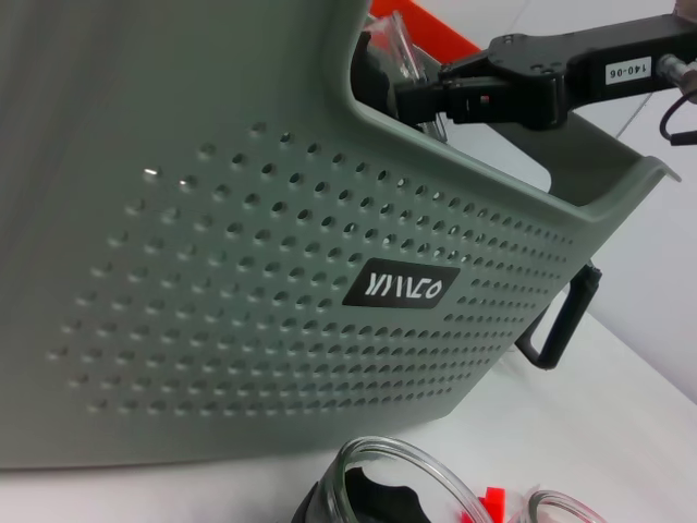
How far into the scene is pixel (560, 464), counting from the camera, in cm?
Pixel (560, 464) sits about 44.6 centimeters away.

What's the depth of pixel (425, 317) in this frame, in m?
About 0.275 meters from the camera.

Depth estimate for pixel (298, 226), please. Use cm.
Estimated at 19.6 centimeters.

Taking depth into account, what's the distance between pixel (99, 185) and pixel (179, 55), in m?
It's about 0.037 meters.

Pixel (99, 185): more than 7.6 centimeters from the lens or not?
Yep.

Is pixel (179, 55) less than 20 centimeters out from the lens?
Yep.

